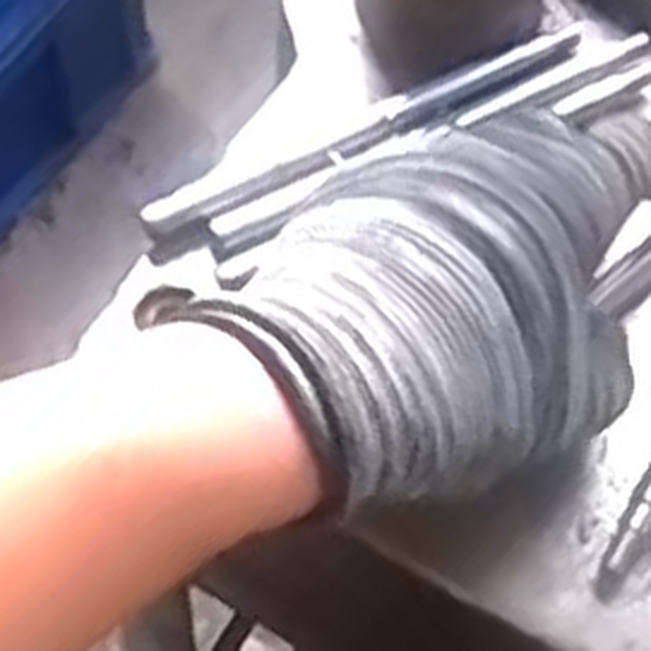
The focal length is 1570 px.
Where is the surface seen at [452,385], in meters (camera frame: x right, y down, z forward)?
(0.031, 0.014, 0.384)

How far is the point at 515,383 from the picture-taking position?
394 mm

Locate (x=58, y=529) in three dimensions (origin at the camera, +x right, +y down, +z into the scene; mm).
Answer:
(-58, 45, 346)

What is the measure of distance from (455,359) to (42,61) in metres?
0.620

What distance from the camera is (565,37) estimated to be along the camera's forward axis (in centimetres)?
53.6

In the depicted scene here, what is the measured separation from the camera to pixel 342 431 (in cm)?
37.0

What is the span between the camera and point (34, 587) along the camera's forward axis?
1.141 feet

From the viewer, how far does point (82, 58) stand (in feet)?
3.232

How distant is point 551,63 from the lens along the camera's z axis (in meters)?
0.530

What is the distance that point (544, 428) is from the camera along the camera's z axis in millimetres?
403

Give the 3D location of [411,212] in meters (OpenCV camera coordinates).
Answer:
(0.022, -0.029, 0.406)

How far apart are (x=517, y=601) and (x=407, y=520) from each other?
3.9 centimetres

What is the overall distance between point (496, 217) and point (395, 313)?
0.036 m

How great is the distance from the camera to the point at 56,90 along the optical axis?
3.205 ft

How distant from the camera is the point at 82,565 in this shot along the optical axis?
0.352m
